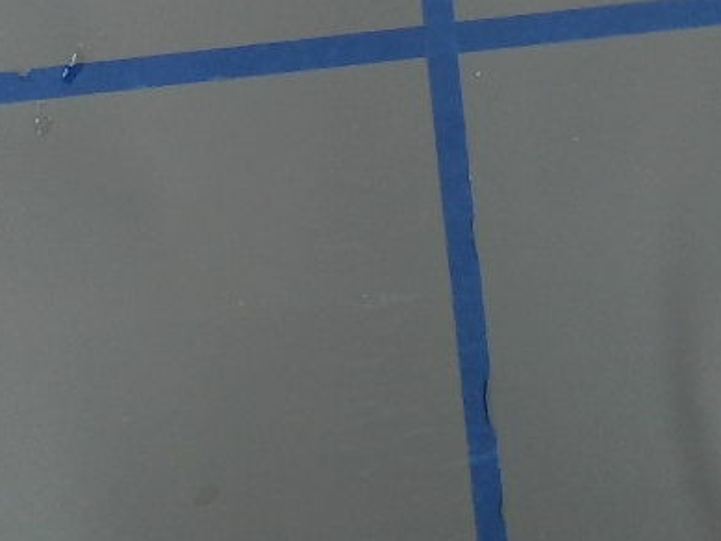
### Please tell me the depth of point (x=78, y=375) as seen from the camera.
0.282 meters

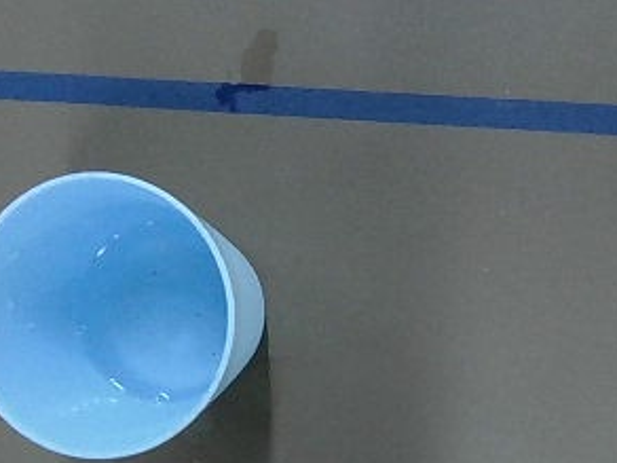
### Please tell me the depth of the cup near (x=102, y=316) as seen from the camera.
0.343 meters

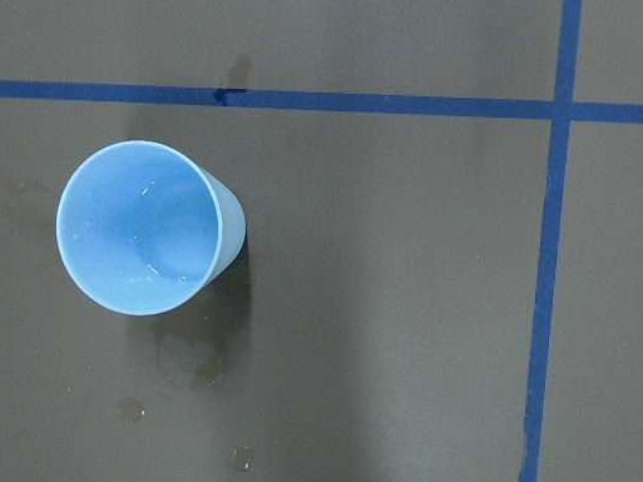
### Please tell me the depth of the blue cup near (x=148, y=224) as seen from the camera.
0.333 meters

